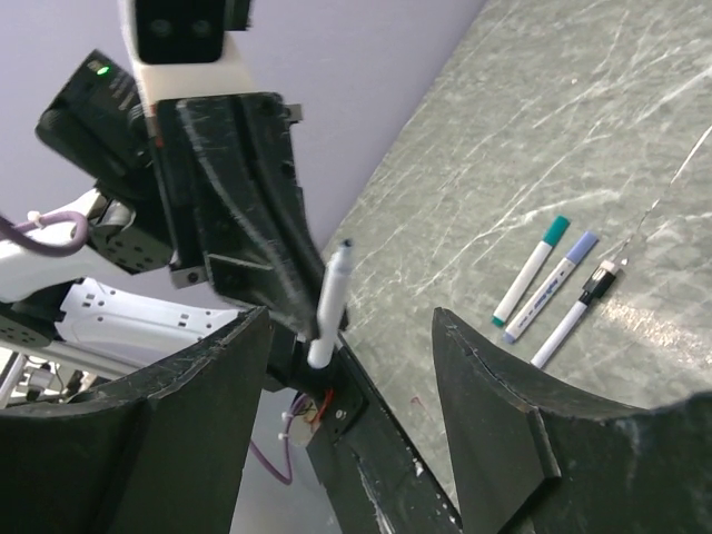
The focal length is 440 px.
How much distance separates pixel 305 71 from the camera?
2.402ft

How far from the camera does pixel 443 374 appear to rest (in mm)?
123

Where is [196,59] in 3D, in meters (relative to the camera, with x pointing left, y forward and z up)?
(0.080, 0.207, 0.098)

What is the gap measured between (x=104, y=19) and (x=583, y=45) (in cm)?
63.8

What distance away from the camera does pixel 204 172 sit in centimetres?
20.8

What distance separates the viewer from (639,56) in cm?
44.6

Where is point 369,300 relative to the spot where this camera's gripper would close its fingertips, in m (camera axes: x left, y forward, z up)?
(-0.013, 0.474, -0.033)

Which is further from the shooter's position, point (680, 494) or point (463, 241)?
point (463, 241)

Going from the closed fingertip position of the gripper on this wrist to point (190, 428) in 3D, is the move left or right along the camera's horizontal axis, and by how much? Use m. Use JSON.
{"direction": "left", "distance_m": 0.027}

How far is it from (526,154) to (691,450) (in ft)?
1.721

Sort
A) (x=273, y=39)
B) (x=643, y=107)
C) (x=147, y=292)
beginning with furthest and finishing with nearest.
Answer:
(x=147, y=292), (x=273, y=39), (x=643, y=107)

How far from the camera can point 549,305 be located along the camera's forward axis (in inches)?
15.65

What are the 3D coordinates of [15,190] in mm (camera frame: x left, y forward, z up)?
(513, 634, 108)

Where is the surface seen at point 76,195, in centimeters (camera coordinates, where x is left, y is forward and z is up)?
(44.0, 66.1, 10.6)

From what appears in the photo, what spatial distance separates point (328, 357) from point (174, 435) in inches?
4.60

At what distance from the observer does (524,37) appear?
2.048 ft

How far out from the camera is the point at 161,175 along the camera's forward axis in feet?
0.697

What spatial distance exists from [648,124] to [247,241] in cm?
39.1

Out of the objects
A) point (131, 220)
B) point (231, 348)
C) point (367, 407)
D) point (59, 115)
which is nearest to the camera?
point (231, 348)

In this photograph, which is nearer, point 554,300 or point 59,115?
point 59,115

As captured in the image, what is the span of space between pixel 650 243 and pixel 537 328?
115 mm

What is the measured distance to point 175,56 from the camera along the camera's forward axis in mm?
202

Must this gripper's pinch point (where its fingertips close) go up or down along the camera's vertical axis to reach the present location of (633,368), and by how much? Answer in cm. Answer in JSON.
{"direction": "down", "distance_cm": 5.8}

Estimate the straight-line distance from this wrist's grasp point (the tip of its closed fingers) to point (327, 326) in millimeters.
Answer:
31

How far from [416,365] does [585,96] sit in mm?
353

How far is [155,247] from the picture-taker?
0.314 m
